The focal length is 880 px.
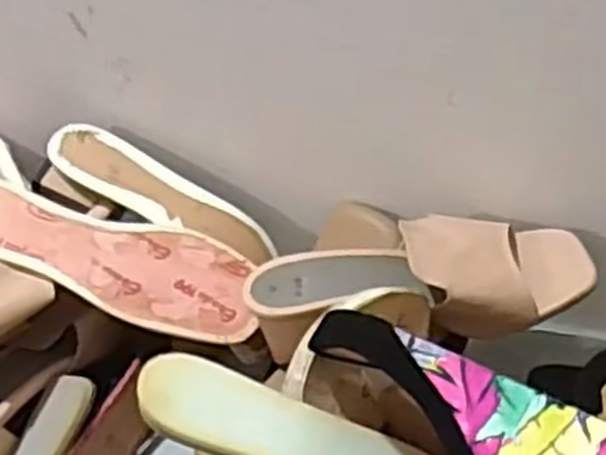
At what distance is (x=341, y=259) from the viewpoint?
631mm

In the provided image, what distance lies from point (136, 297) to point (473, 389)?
281mm

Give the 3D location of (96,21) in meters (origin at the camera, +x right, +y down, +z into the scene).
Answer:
(-0.143, -0.146, 0.696)

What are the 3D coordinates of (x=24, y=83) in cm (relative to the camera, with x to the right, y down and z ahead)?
(-21.3, -11.1, 77.2)

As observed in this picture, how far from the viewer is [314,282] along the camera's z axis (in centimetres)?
63.1

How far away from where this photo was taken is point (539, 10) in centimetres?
53.2

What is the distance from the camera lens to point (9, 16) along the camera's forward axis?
726mm

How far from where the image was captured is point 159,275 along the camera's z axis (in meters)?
0.657

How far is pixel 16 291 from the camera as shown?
25.06 inches

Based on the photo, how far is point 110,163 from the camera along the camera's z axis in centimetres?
71.8

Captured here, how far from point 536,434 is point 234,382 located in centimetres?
18.3

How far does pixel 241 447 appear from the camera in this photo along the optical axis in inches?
19.50

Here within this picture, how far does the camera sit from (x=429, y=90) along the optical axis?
0.619 m

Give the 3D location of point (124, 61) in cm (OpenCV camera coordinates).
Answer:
(-12.9, -12.3, 72.1)

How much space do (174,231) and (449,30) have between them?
0.254m
